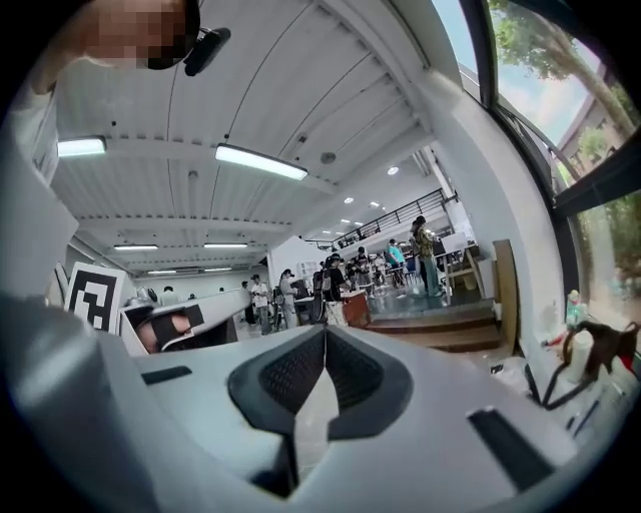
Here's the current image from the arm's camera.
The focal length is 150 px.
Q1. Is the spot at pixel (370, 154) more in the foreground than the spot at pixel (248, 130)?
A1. no

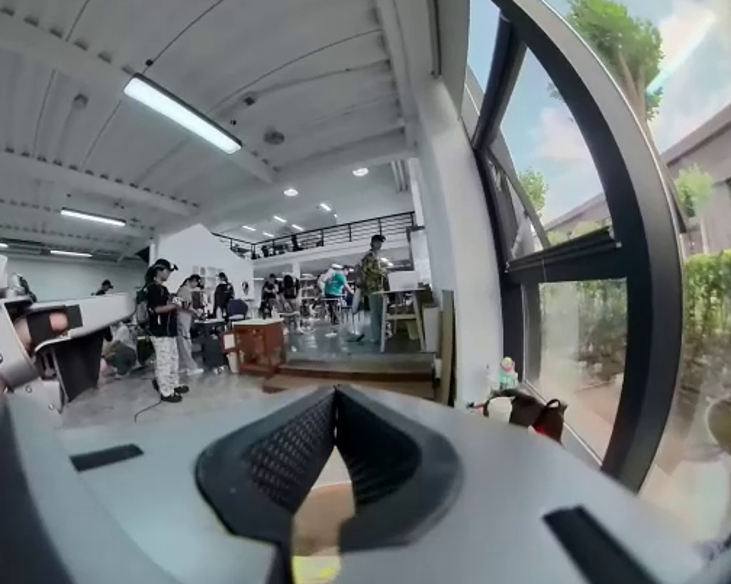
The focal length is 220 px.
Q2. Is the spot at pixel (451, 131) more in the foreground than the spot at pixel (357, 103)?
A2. yes

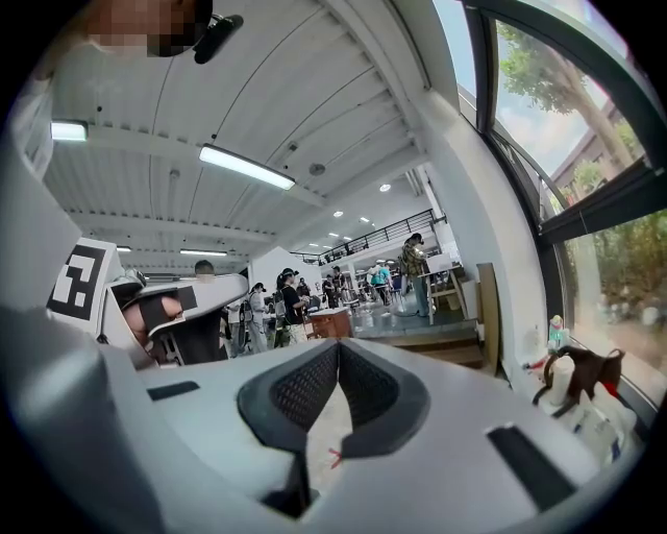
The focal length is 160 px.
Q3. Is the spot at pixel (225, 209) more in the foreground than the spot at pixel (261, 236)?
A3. yes

